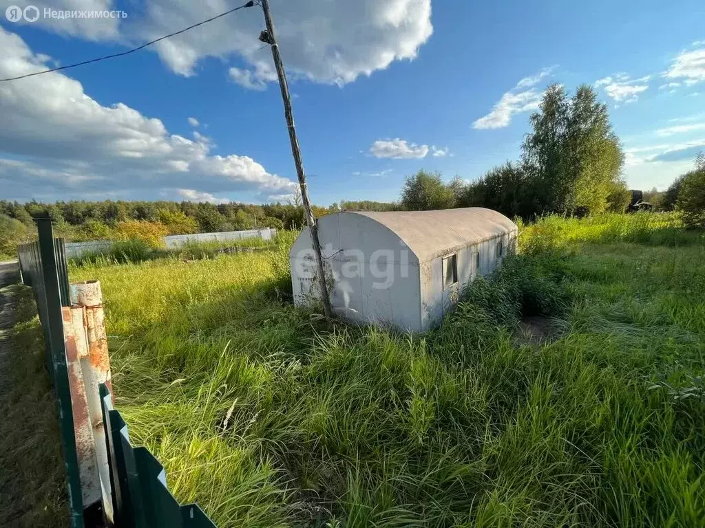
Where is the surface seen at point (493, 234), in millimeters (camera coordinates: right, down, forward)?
(3488, -738, 7328)

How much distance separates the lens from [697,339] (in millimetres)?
3787

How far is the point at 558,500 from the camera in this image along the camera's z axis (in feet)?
6.65

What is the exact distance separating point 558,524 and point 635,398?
1598 mm

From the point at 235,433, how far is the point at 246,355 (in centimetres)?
96

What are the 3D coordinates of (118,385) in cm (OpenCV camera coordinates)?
(-248, 129, 315)

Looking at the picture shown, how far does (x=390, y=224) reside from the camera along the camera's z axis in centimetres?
462

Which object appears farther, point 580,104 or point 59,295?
point 580,104

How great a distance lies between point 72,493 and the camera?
52.1 inches

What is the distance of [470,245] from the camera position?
19.4ft

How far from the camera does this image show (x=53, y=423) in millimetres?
2762

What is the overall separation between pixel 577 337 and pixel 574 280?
432 cm

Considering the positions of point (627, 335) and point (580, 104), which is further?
point (580, 104)

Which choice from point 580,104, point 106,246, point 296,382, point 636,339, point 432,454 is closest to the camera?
point 432,454

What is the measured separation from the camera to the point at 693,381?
2.56 metres

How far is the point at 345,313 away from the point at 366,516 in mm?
3296

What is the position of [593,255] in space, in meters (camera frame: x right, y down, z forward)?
(8.40, -0.30, 10.38)

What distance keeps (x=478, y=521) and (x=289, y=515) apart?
120 centimetres

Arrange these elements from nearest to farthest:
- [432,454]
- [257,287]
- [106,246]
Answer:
[432,454]
[257,287]
[106,246]

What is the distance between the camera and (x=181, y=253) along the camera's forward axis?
1683cm

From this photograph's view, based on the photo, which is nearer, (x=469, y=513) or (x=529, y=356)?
(x=469, y=513)

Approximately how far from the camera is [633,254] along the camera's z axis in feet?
33.8

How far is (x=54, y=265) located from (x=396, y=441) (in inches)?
102
